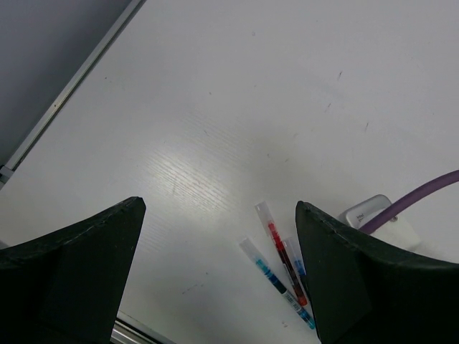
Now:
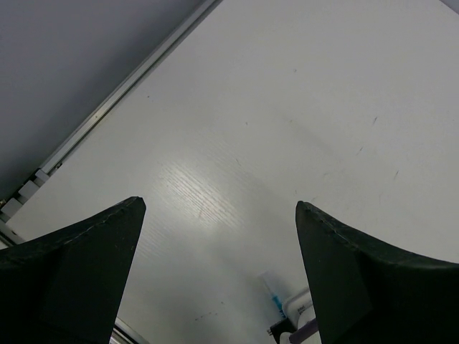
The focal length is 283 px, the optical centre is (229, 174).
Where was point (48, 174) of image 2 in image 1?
[13, 169]
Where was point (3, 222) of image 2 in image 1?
out of view
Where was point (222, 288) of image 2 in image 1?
[205, 259]
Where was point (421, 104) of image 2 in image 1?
[384, 53]
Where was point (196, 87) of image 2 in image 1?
[154, 63]
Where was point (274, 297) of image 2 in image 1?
[258, 261]
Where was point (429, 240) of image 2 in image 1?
[404, 187]
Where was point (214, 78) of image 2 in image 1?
[171, 51]
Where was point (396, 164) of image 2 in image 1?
[365, 116]
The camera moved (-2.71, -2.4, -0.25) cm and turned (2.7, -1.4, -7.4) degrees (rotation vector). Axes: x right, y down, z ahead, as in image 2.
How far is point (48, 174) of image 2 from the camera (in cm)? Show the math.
In image 1: (13, 169)
Lens distortion: small
Corrected for the turn = (13, 169) rotated by (-2.7, 1.4, 7.4) degrees = (26, 155)
Parallax in x = 26 - 48 = -22 px
Pixels from centre = 26 - 229 = -203 px
Depth = (focal length * move right - pixels from centre * move ahead) / parallax = (283 * (-2.71) - (-203) * (-0.25)) / (-22) = (-766.93 - 50.75) / (-22) = -817.68 / (-22) = 37.2 cm
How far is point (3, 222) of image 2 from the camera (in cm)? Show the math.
In image 1: out of view, so can't triangulate
Depth by eye ~ 34.1 cm
